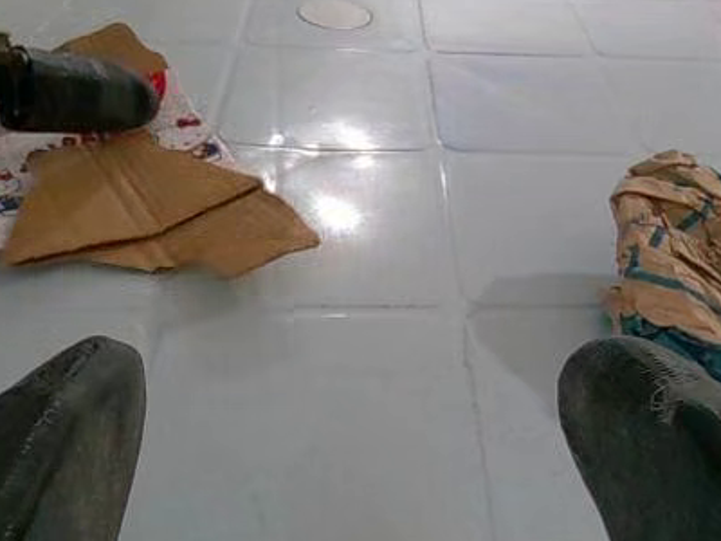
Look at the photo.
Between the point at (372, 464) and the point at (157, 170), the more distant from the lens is the point at (157, 170).
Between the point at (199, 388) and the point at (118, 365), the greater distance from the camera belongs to the point at (199, 388).
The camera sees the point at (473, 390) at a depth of 9.3 inches.
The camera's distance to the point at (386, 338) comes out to 9.9 inches.
